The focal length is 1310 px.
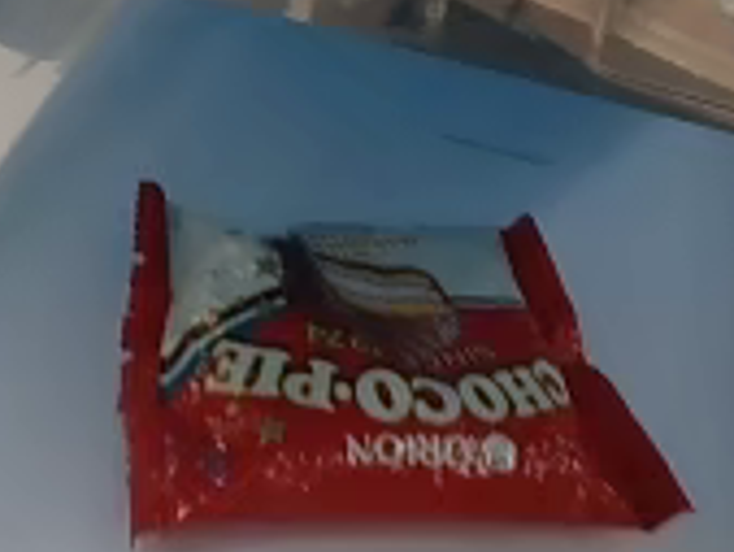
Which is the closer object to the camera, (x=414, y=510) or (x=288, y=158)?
(x=414, y=510)

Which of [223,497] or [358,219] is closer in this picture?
[223,497]

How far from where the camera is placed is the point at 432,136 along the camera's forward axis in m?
0.399

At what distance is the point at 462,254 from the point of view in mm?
321

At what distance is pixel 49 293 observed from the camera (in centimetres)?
30.2

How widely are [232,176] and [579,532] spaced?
135mm

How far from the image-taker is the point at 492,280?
1.037 ft

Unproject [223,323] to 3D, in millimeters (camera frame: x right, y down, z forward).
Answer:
(-30, 10, 274)

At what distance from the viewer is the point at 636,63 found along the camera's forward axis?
1.503ft

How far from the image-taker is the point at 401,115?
15.95 inches

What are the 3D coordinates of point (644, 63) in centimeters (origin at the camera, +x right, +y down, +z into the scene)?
(9.4, -7.2, 45.8)

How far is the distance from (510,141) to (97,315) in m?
0.159

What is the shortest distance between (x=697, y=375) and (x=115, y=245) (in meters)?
0.149

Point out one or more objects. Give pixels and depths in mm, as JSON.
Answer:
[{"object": "red snack packet", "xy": [380, 389], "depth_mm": 270}]

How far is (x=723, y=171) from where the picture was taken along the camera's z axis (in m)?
0.426

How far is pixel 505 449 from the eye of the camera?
275 millimetres

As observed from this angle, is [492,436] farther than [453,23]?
No

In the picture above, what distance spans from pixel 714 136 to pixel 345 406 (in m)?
0.225
